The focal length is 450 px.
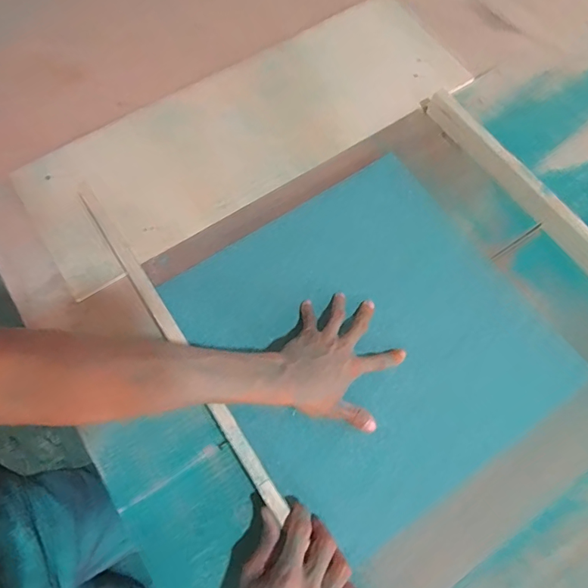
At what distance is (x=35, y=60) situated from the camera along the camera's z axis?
763mm

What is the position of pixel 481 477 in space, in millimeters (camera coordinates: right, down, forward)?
(216, 212, 526)

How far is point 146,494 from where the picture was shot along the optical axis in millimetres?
522

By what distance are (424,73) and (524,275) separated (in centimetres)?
37.0

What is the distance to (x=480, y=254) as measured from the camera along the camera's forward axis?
626 mm

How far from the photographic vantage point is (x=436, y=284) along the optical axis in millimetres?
607

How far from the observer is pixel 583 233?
0.607 m

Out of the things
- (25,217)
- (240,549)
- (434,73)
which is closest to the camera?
(240,549)

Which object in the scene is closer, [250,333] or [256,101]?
[250,333]

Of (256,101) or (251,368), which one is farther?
(256,101)

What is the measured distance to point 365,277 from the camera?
0.605 m

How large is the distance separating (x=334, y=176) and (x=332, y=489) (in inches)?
17.04

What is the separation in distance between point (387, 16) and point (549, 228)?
1.488 feet

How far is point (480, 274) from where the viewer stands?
61.5cm

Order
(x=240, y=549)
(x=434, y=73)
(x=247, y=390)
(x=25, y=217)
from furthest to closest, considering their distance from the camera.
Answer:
(x=434, y=73), (x=25, y=217), (x=240, y=549), (x=247, y=390)

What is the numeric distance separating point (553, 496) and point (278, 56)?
0.737 metres

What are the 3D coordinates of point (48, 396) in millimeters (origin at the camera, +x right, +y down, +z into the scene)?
(-178, 75, 319)

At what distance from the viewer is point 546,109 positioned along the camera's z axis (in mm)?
748

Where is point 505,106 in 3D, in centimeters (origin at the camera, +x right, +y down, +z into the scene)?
(34.4, -30.5, 74.7)

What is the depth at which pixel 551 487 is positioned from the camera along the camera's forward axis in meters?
0.530

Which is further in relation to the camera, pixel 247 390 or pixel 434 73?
pixel 434 73

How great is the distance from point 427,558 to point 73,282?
556 millimetres

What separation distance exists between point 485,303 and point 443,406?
15.0 centimetres
